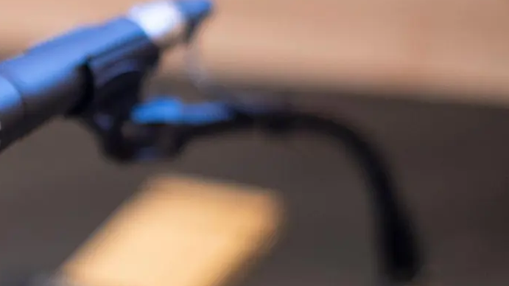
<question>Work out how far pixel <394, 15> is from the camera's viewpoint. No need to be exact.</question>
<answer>About 104 cm.</answer>
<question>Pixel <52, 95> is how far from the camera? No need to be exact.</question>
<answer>Pixel <52, 95> sits about 68 cm away.</answer>
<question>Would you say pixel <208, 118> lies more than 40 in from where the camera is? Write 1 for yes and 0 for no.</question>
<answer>0</answer>
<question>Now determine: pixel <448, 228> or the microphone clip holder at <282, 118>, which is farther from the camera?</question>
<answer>Pixel <448, 228> lies farther out.</answer>
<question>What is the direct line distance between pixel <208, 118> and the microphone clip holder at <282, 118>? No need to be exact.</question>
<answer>~5 cm</answer>
